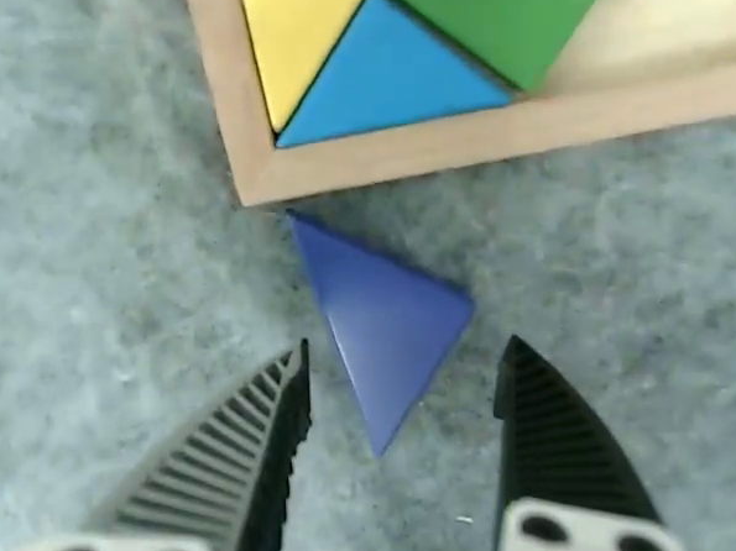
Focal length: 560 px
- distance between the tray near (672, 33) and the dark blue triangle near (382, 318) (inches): 3.3
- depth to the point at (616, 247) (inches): 5.2
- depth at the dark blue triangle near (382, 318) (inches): 5.0
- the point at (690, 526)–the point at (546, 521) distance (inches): 4.6
